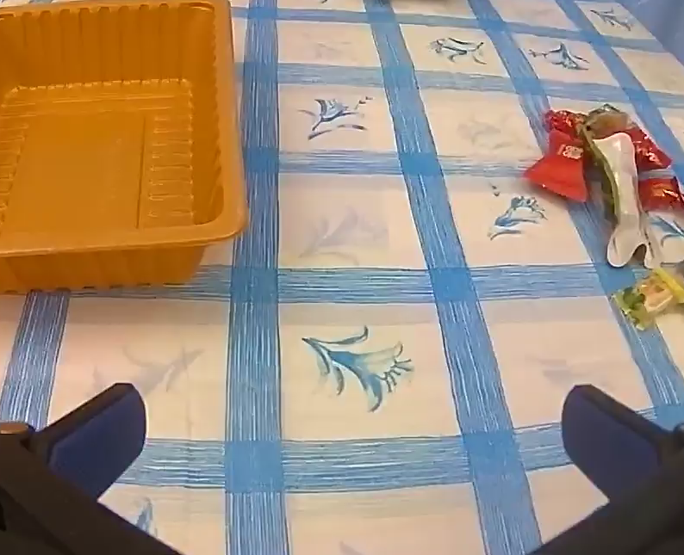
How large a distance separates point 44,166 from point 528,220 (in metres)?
0.339

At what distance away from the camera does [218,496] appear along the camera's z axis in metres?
0.282

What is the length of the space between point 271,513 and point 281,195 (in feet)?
0.700

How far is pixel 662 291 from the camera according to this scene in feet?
1.225

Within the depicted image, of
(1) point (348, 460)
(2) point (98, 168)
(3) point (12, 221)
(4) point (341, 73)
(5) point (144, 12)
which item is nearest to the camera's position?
(1) point (348, 460)

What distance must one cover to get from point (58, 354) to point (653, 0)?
0.970 metres

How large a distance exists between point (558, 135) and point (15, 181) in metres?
0.401

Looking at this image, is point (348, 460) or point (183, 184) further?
point (183, 184)

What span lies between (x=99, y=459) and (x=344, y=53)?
48.8 cm

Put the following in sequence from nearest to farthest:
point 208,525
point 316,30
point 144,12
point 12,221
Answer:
point 208,525 < point 12,221 < point 144,12 < point 316,30

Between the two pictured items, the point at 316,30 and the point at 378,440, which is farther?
the point at 316,30

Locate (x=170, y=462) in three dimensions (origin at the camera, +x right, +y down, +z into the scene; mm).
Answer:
(-82, 89, 290)

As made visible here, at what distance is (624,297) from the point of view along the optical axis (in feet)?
1.255

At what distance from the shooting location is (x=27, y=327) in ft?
1.071

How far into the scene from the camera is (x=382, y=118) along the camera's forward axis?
0.484 metres

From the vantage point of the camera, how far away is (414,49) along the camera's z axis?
557 millimetres

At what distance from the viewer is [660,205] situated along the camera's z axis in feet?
1.455

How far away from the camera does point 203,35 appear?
18.38 inches

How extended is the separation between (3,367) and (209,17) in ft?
0.989

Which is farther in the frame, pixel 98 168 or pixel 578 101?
pixel 578 101

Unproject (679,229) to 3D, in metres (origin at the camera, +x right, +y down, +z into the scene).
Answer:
(0.255, -0.033, 0.438)

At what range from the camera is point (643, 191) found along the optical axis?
0.444 meters

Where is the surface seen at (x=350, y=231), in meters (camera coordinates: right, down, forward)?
(0.005, -0.029, 0.402)
